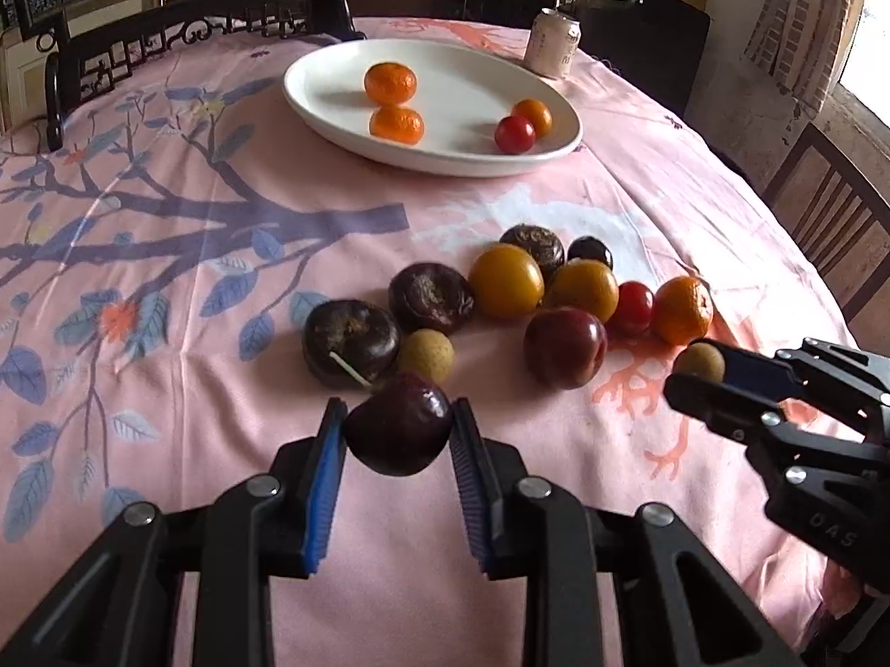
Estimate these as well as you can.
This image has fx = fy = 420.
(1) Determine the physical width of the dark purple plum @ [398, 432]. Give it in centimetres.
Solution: About 3.1 cm
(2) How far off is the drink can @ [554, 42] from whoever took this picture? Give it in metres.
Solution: About 0.431 m
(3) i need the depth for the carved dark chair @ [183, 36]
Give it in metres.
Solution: About 0.367 m
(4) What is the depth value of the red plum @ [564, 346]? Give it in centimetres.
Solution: About 16.6 cm
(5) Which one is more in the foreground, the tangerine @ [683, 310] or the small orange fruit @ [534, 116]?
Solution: The tangerine
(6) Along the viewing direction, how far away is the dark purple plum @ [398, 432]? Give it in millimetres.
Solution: About 107 mm
